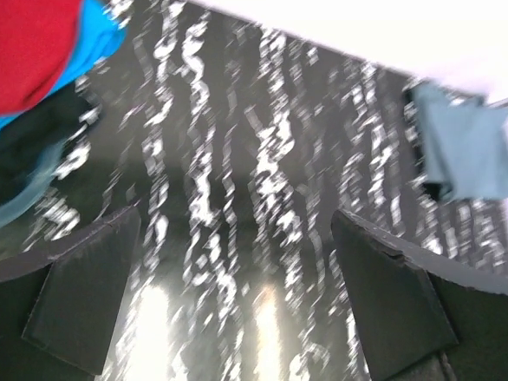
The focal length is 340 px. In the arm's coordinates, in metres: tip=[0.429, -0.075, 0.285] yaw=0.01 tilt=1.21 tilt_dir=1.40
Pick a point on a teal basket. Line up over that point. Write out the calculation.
Teal basket: at (13, 212)
Going straight down, the gripper lands at: (129, 257)
Gap right in the image ≈ -0.110 m
Gap up in the image ≈ 0.027 m
Image right, in the arm's axes = (cos(yaw), sin(yaw)) = (cos(0.01), sin(0.01)) = (1.000, 0.010)
Image up, in the arm's axes = (-sin(yaw), cos(yaw)) = (-0.010, 1.000)
Move = gap right × image right + gap up × image up = -0.110 × (1.000, 0.010) + 0.027 × (-0.010, 1.000) = (-0.110, 0.026) m
Target = tip + move = (0.429, -0.075) + (-0.110, 0.026) = (0.319, -0.049) m
Distance to move = √((-0.110)² + 0.026²) = 0.113 m
Lined up before the move (within 0.02 m)? 0.113 ≥ 0.02, so no
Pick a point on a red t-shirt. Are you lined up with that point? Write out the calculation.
Red t-shirt: at (13, 34)
Going straight down, the gripper lands at: (129, 257)
Gap right in the image ≈ -0.129 m
Gap up in the image ≈ 0.162 m
Image right, in the arm's axes = (cos(yaw), sin(yaw)) = (cos(0.01), sin(0.01)) = (1.000, 0.010)
Image up, in the arm's axes = (-sin(yaw), cos(yaw)) = (-0.010, 1.000)
Move = gap right × image right + gap up × image up = -0.129 × (1.000, 0.010) + 0.162 × (-0.010, 1.000) = (-0.131, 0.161) m
Target = tip + move = (0.429, -0.075) + (-0.131, 0.161) = (0.298, 0.086) m
Distance to move = √((-0.131)² + 0.161²) = 0.208 m
Lined up (within 0.02 m)? 0.208 ≥ 0.02, so no
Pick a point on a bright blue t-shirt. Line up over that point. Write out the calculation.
Bright blue t-shirt: at (91, 38)
Going straight down, the gripper lands at: (129, 257)
Gap right in the image ≈ -0.073 m
Gap up in the image ≈ 0.179 m
Image right, in the arm's axes = (cos(yaw), sin(yaw)) = (cos(0.01), sin(0.01)) = (1.000, 0.010)
Image up, in the arm's axes = (-sin(yaw), cos(yaw)) = (-0.010, 1.000)
Move = gap right × image right + gap up × image up = -0.073 × (1.000, 0.010) + 0.179 × (-0.010, 1.000) = (-0.075, 0.178) m
Target = tip + move = (0.429, -0.075) + (-0.075, 0.178) = (0.354, 0.103) m
Distance to move = √((-0.075)² + 0.178²) = 0.193 m
Lined up before the move (within 0.02 m)? 0.193 ≥ 0.02, so no
